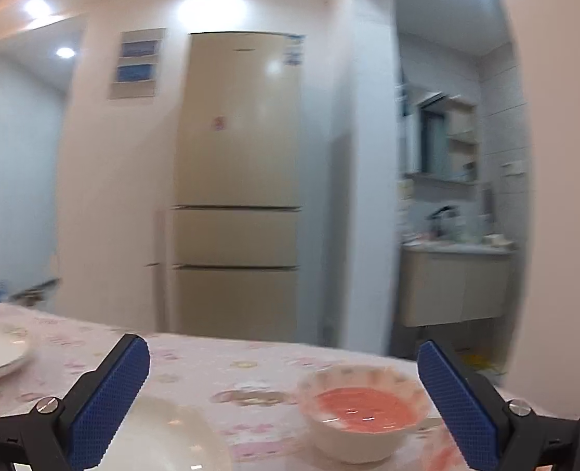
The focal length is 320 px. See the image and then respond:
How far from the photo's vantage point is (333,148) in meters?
1.75

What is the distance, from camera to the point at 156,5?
5.311 ft

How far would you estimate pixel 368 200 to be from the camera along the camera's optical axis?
4.739ft

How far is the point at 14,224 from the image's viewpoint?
2336 millimetres

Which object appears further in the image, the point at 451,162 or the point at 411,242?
the point at 451,162

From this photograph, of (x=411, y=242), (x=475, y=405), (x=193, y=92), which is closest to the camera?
(x=475, y=405)

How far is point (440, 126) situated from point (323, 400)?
6.873 ft

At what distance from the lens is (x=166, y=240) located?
4.948ft

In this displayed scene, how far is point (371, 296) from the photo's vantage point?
147.9cm

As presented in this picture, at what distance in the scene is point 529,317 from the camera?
436mm

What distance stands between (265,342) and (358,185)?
106.7 cm

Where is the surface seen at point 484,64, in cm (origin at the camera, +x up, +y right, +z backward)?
(134.0, 152.2, -188.6)

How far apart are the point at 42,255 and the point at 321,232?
3.16 meters

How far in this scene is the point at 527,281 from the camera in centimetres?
45.2

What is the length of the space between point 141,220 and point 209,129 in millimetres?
769

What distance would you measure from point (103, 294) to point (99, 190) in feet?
2.09

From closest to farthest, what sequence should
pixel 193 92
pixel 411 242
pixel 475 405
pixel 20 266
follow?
1. pixel 475 405
2. pixel 193 92
3. pixel 411 242
4. pixel 20 266

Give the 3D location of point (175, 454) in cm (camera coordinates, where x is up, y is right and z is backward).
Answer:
(-18.4, -9.5, -20.9)

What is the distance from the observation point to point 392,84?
1422 millimetres

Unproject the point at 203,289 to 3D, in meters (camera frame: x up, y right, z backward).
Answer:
(-0.225, -0.362, -1.292)

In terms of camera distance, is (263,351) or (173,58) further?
(173,58)

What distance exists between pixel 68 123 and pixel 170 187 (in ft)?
2.88

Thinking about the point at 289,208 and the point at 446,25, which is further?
the point at 446,25
